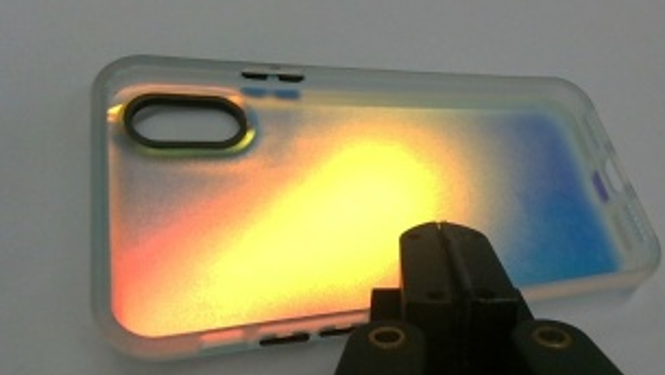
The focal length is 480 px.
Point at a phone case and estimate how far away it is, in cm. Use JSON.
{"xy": [254, 219], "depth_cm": 12.0}
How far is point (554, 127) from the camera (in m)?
0.163
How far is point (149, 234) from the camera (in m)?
0.111
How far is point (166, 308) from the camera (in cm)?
10.5
